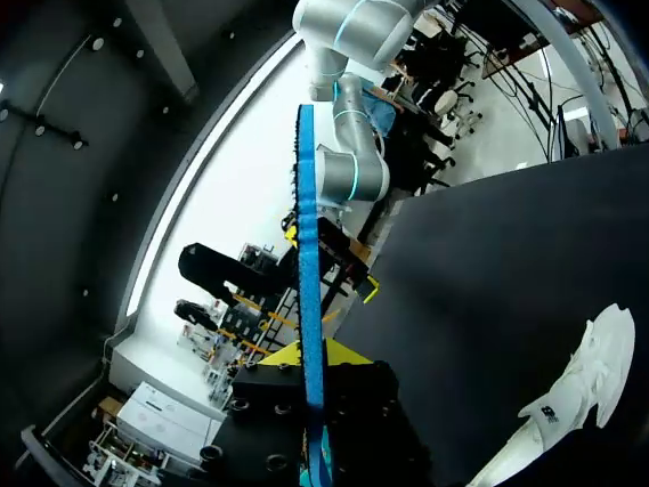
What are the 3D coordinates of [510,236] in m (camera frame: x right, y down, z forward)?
(0.379, -0.016, 0.383)

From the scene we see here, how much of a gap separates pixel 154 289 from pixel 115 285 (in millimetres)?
631

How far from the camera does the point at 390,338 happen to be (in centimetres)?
59.6

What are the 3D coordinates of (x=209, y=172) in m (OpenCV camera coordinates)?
(-1.568, -0.977, 2.936)

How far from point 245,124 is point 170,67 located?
4.911 ft

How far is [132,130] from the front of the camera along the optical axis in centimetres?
193.2

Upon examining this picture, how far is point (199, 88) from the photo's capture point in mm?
2346

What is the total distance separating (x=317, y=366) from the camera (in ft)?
0.23

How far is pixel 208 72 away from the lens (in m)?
2.52

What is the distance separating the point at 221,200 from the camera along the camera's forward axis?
2.97 meters

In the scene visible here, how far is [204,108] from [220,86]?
41.4 cm

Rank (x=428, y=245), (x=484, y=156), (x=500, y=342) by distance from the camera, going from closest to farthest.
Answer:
(x=500, y=342)
(x=428, y=245)
(x=484, y=156)

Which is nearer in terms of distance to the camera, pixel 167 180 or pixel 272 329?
pixel 167 180

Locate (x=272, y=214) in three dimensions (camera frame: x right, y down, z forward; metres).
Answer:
(-0.681, -0.373, 3.076)

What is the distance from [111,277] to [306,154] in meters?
3.72

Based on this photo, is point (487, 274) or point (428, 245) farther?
point (428, 245)

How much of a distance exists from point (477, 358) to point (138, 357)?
386.6cm

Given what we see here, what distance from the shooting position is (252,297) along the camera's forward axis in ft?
8.78

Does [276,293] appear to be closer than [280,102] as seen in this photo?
Yes

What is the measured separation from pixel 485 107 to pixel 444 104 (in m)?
0.51

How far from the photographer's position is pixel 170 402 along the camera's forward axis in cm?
217.6

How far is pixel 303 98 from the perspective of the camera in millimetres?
3127

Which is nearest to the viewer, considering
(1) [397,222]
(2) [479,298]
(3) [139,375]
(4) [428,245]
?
(2) [479,298]
